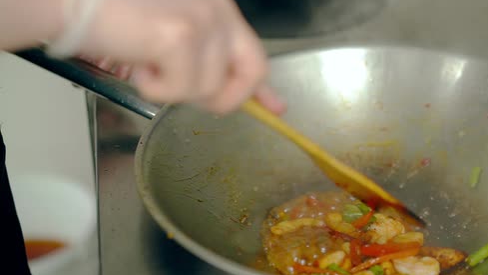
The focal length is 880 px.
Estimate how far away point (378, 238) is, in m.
0.747
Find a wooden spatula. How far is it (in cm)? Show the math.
Pixel: (331, 164)
Endpoints: (244, 104), (421, 226)
Apparent size = sqrt((421 - 244)^2 + (226 - 104)^2) = 215 px
Physical size ≈ 17.3 cm
Distance = focal length * physical size / apparent size = 880 * 17.3 / 215 = 70.8 cm
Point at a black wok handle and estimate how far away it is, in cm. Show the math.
Pixel: (93, 81)
Endpoints: (15, 52), (159, 110)
Apparent size = sqrt((159 - 15)^2 + (110 - 52)^2) = 155 px
Physical size ≈ 13.2 cm
Distance = focal length * physical size / apparent size = 880 * 13.2 / 155 = 74.9 cm
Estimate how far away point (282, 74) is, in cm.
83.5
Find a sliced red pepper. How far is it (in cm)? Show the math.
Pixel: (384, 259)
Endpoints: (349, 270), (418, 249)
Apparent size = sqrt((418 - 349)^2 + (270 - 249)^2) = 72 px
Physical size ≈ 5.8 cm
Distance = focal length * physical size / apparent size = 880 * 5.8 / 72 = 70.9 cm
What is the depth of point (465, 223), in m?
0.762
